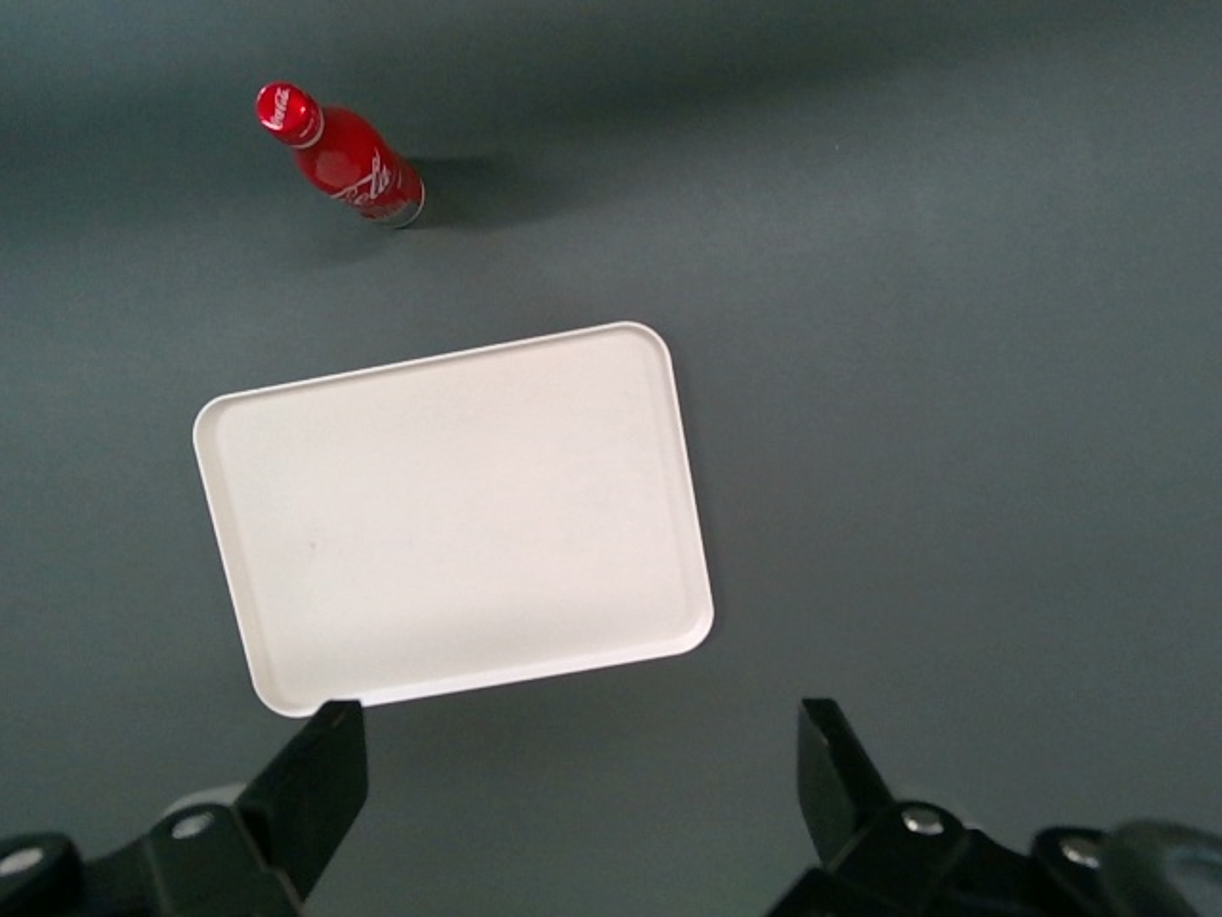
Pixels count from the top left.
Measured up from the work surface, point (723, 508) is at 0.0 in.
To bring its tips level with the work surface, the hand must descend 16.9 in.
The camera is 22.7 in above the work surface.
